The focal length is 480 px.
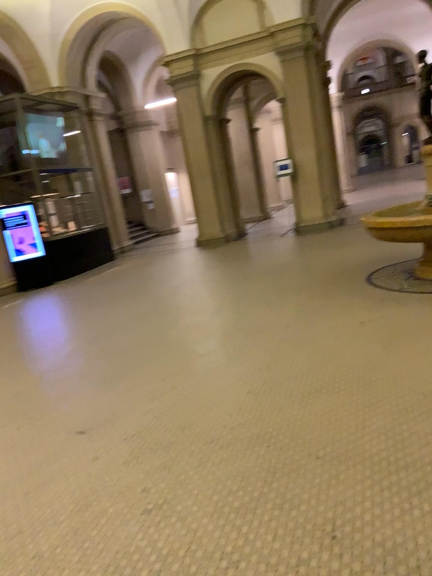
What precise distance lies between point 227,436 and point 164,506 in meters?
0.64

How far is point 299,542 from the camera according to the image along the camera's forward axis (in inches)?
75.9

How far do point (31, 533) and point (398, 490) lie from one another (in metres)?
1.72

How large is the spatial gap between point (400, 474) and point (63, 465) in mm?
1877

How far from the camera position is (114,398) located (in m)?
3.67

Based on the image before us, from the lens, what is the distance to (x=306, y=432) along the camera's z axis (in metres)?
2.73

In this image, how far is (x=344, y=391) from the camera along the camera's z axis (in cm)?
313

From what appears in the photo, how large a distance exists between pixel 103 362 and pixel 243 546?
112 inches

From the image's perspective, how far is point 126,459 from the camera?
277 cm

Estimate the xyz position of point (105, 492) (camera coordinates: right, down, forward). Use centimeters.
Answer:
(-57, 110, 249)

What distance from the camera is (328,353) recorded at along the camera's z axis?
3.83 metres

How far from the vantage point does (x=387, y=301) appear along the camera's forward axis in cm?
483

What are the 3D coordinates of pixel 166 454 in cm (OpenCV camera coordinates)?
(-28, 99, 274)

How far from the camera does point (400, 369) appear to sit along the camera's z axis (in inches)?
131

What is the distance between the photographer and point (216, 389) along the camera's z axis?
3.53m

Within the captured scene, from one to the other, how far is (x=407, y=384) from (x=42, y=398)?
9.17ft

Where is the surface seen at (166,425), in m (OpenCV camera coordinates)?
(-0.31, 0.93, 3.09)
